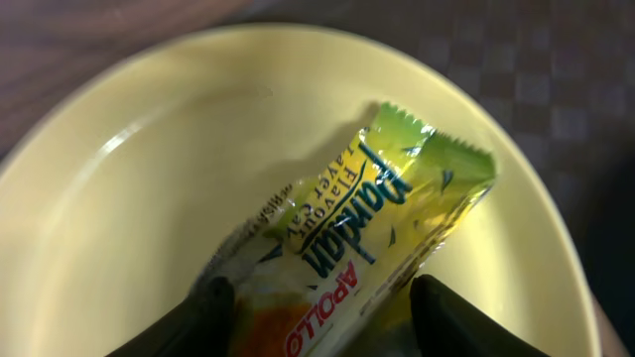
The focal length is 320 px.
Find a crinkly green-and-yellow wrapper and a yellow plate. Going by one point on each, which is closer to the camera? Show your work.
Crinkly green-and-yellow wrapper: pixel (342, 233), depth ~ 9.7 cm
Yellow plate: pixel (221, 117), depth ~ 12.1 cm
Compare the depths: 9.7 < 12.1
Answer: crinkly green-and-yellow wrapper
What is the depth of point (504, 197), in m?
0.09
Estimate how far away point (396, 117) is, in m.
0.10
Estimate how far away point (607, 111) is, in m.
0.12
